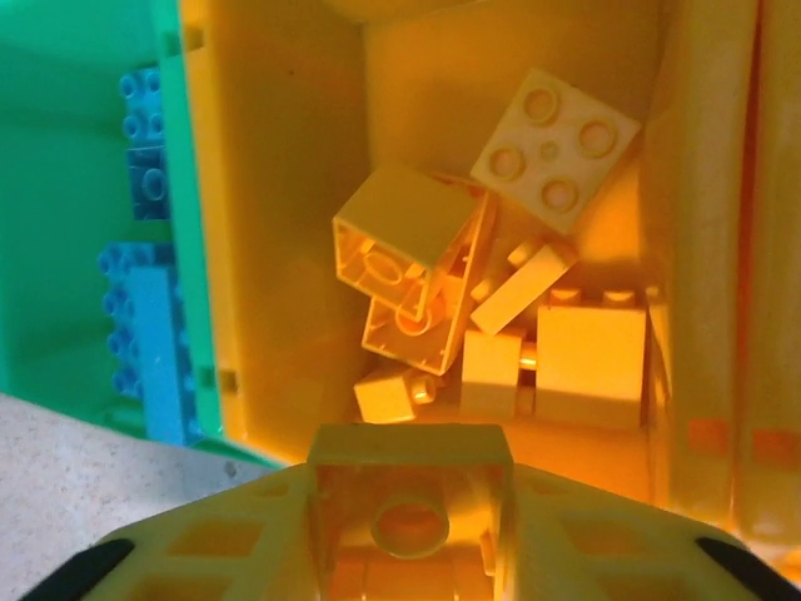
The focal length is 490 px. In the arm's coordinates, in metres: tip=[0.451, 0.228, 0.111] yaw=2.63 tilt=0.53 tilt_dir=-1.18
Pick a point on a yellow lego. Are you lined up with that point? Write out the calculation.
Yellow lego: pixel (411, 457)
Where the gripper would land: (409, 487)
Error right in the picture ≈ 0.004 m
Error up in the picture ≈ 0.011 m
Picture right, in the arm's axes = (cos(yaw), sin(yaw)) = (cos(2.63), sin(2.63)) = (-0.872, 0.490)
Picture up, in the arm's axes = (-sin(yaw), cos(yaw)) = (-0.490, -0.872)
Move = error right × picture right + error up × picture up = 0.004 × (-0.872, 0.490) + 0.011 × (-0.490, -0.872) = (-0.009, -0.008) m
New position = tip + move = (0.451, 0.228) + (-0.009, -0.008) = (0.442, 0.220) m
Length of the move = √((-0.009)² + (-0.008)²) = 0.012 m
Lined up (within 0.02 m)? 0.012 < 0.02, so yes
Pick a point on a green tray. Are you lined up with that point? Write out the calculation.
Green tray: pixel (63, 188)
Where the gripper would land: (409, 487)
Error right in the picture ≈ -0.191 m
Error up in the picture ≈ 0.071 m
Picture right, in the arm's axes = (cos(yaw), sin(yaw)) = (cos(2.63), sin(2.63)) = (-0.872, 0.490)
Picture up, in the arm's axes = (-sin(yaw), cos(yaw)) = (-0.490, -0.872)
Move = error right × picture right + error up × picture up = -0.191 × (-0.872, 0.490) + 0.071 × (-0.490, -0.872) = (0.132, -0.156) m
New position = tip + move = (0.451, 0.228) + (0.132, -0.156) = (0.583, 0.072) m
Length of the move = √(0.132² + (-0.156)²) = 0.204 m
Lined up (within 0.02 m)? 0.204 ≥ 0.02, so no
